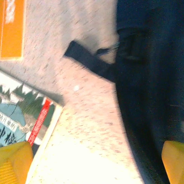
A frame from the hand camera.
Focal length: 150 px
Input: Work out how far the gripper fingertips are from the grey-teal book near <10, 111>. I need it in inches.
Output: 8.3 inches
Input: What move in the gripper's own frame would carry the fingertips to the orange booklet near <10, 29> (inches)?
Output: Left 6.0 inches / up 2.3 inches / forward 8.6 inches
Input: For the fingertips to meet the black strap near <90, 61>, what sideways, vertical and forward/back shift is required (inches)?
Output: Left 0.3 inches / up 0.8 inches / forward 5.3 inches
